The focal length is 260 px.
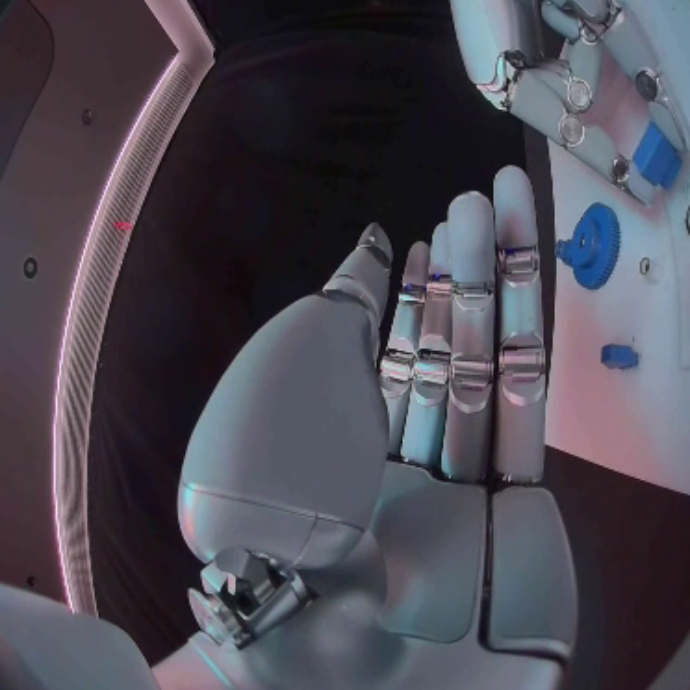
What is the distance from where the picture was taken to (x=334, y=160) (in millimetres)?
719

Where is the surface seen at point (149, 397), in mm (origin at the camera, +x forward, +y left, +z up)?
(824, 765, -183)

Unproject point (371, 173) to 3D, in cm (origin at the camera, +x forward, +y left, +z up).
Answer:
(69.4, -8.0, 41.5)

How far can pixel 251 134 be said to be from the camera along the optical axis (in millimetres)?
793

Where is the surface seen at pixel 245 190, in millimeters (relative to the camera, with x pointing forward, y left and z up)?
(784, 353, 428)

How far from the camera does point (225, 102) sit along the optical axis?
84.5 centimetres

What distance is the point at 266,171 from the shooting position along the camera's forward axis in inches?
30.27

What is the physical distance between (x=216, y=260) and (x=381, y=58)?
868 mm

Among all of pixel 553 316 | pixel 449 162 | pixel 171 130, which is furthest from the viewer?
pixel 171 130

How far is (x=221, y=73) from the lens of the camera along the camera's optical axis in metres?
0.873

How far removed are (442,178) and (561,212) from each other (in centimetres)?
52.7

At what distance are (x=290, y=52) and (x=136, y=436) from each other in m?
1.454

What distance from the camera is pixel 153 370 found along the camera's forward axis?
0.830 m

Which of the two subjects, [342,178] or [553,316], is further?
[342,178]

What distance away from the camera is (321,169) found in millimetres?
726

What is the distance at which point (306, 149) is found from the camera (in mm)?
740

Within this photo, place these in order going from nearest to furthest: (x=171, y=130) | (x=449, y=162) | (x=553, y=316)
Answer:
(x=553, y=316) → (x=449, y=162) → (x=171, y=130)

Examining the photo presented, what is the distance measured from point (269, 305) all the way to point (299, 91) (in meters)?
0.670

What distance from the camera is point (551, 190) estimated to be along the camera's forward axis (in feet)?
0.726

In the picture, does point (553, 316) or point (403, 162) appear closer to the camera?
point (553, 316)

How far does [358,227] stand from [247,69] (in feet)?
2.914

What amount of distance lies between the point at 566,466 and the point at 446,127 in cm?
82.6

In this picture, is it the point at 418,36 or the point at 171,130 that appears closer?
the point at 418,36
